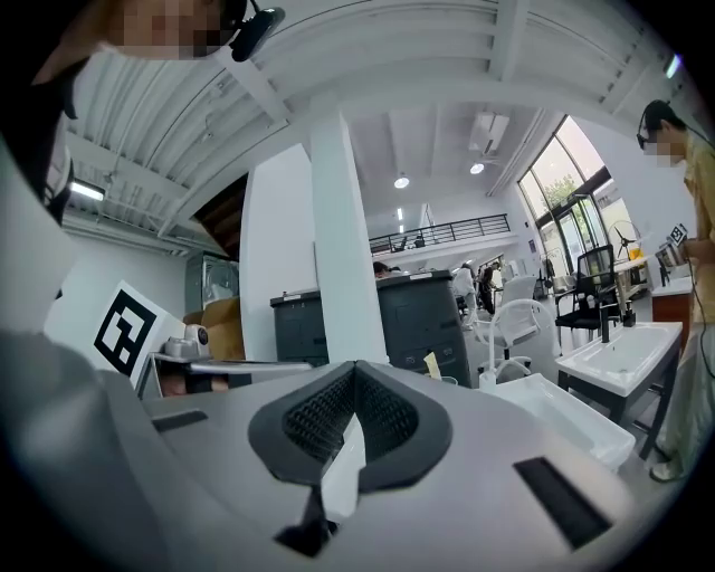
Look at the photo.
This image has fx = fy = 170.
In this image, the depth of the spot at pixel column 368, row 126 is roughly 3650 mm.
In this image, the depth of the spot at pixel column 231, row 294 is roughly 1710 mm.
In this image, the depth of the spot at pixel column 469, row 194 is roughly 4975 mm.
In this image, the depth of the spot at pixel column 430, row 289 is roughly 903 mm.
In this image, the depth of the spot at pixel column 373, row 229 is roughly 6048 mm.
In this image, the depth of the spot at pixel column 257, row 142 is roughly 1008 mm.
